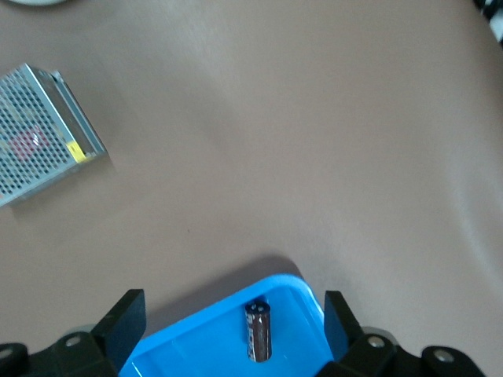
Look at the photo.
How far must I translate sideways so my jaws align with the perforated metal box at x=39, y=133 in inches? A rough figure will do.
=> Left: 8 inches.
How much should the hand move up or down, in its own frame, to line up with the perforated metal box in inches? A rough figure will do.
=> Up: 4 inches.
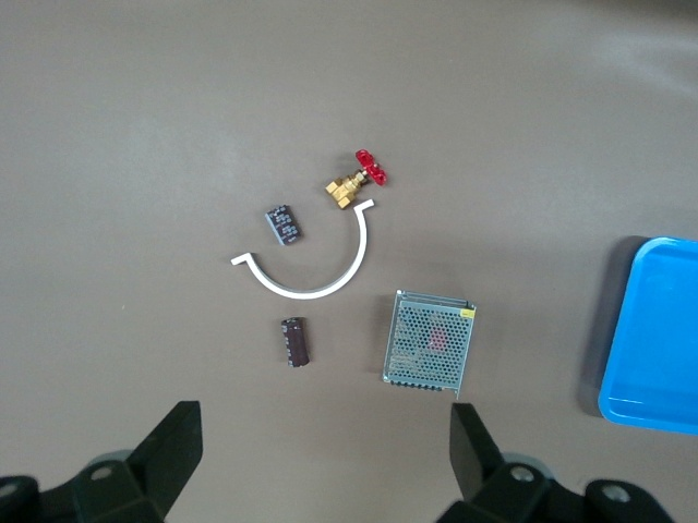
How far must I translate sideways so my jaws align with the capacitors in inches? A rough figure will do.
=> Left: 3 inches.
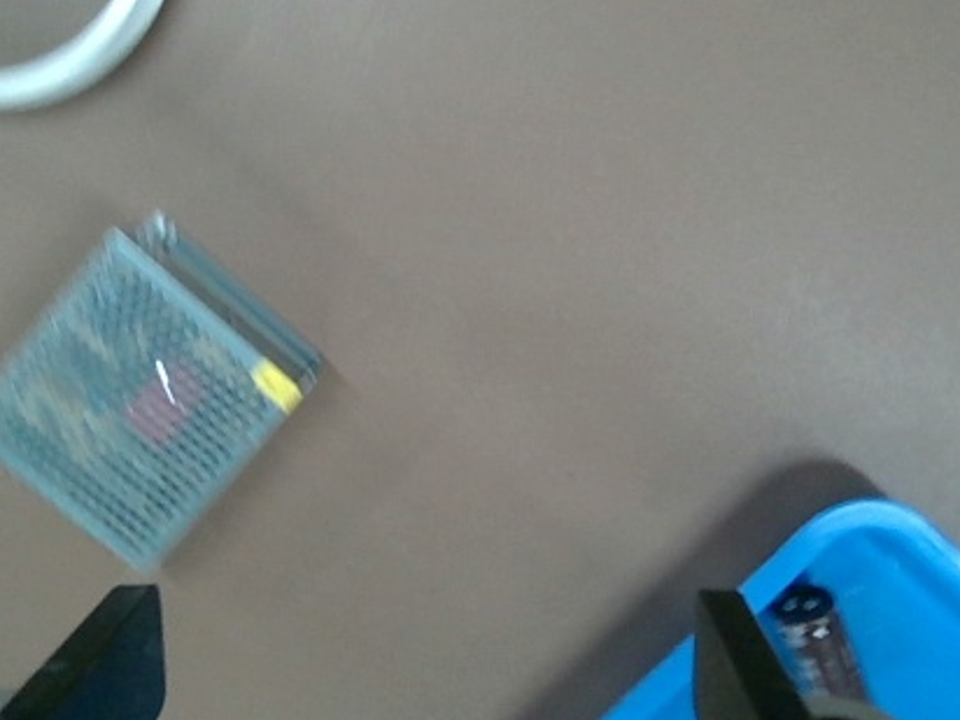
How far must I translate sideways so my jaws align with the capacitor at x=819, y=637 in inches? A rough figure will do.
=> Right: 6 inches.
